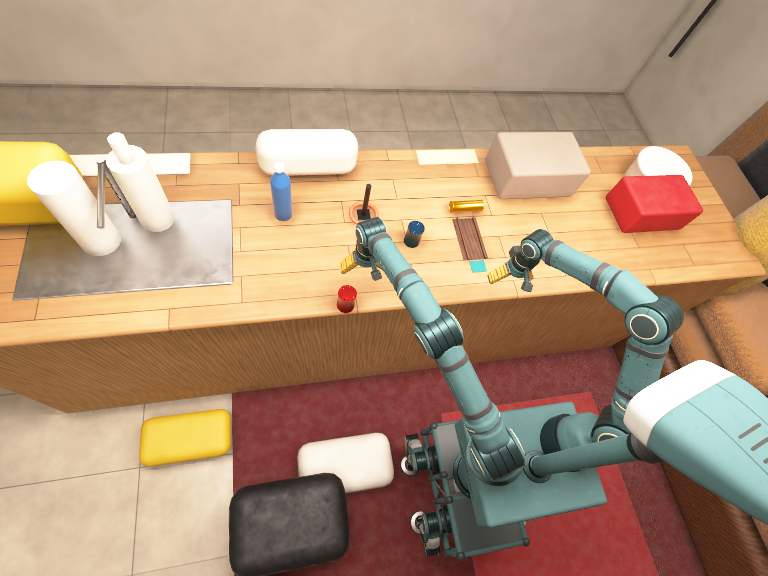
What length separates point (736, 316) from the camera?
6.791 ft

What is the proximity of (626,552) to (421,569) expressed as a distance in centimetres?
102.1

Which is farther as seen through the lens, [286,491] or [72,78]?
[72,78]

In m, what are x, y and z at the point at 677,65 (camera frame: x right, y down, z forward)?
(2.229, -1.690, 3.317)

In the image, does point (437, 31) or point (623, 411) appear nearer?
point (623, 411)

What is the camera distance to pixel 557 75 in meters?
3.577

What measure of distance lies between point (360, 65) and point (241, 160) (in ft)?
6.275

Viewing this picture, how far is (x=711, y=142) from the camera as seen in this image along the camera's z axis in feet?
10.182

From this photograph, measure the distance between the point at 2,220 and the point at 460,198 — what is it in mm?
1578

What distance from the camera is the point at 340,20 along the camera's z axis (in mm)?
2880

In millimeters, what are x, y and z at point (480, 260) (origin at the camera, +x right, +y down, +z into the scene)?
(366, -104, 1657)

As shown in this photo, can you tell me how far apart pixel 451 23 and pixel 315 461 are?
292.8cm

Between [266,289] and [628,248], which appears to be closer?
[266,289]

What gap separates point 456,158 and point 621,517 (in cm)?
195.1

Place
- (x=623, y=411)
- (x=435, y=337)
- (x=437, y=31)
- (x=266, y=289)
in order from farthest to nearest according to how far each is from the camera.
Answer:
(x=437, y=31), (x=266, y=289), (x=623, y=411), (x=435, y=337)

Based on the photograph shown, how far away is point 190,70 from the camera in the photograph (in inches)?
118.90

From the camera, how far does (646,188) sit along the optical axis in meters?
1.774

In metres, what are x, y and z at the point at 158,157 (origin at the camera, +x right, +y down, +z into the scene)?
(-0.848, -0.491, 1.641)

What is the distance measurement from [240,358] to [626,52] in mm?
3737

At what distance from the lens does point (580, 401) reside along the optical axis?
8.025 ft

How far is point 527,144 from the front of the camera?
175.8cm

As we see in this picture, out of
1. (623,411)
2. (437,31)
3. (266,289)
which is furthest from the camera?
(437,31)

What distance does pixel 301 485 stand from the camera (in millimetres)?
1888
